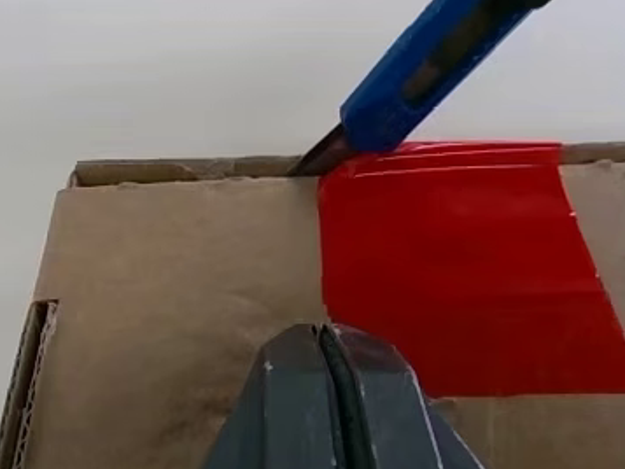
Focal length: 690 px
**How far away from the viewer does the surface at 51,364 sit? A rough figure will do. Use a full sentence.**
The range from the camera to the surface at 51,364 is 101 mm.

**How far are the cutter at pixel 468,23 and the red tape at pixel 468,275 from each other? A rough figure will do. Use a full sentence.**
The real-world distance between the cutter at pixel 468,23 and the red tape at pixel 468,275 is approximately 41 mm.

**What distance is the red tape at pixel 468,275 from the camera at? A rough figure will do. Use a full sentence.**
The distance from the camera to the red tape at pixel 468,275 is 119 mm.

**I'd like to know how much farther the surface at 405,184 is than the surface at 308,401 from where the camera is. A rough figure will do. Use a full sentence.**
Along the optical axis, the surface at 405,184 lies beyond the surface at 308,401 by 62 mm.

